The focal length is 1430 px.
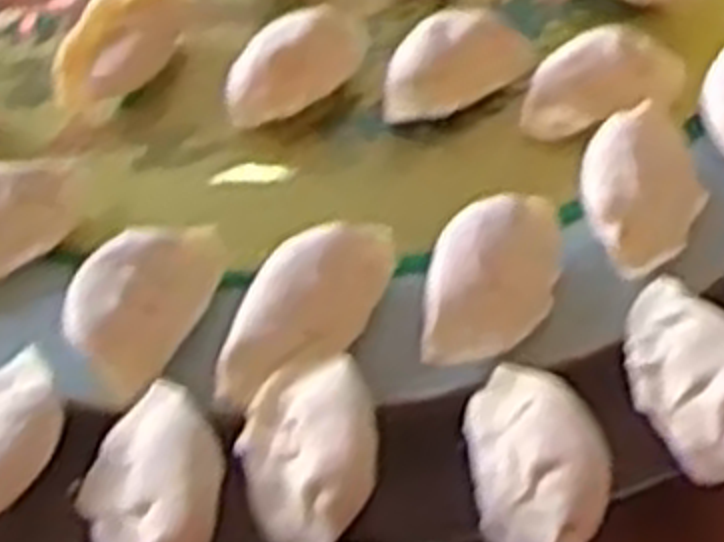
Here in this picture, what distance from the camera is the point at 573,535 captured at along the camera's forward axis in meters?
0.440

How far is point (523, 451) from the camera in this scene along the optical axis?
45.2 cm

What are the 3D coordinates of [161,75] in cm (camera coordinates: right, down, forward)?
(-8.0, -7.8, 57.1)

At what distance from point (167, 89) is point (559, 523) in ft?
0.792

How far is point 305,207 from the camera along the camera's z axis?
1.753 feet

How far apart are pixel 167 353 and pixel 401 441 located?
86 millimetres

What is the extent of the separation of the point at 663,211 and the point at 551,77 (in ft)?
0.245

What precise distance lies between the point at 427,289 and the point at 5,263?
14.9 centimetres

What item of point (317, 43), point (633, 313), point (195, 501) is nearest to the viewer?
point (195, 501)

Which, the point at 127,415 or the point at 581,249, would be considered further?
the point at 581,249

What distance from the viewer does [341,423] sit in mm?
448

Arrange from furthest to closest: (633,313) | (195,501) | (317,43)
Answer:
(317,43), (633,313), (195,501)

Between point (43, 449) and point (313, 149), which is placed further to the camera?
point (313, 149)

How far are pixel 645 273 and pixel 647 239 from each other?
0.012 metres

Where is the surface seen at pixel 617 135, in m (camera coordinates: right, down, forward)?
(0.094, -0.050, 0.524)

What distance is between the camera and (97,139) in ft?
1.807

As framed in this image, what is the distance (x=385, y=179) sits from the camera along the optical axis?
54.3 centimetres

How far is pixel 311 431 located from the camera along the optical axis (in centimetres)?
45.1

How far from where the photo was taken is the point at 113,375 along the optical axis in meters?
0.474

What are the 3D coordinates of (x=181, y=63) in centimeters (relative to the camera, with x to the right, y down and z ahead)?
(-7.3, -8.4, 57.8)

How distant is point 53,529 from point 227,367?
2.90 inches

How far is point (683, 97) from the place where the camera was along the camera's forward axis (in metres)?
0.561

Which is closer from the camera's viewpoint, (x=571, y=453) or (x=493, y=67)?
(x=571, y=453)
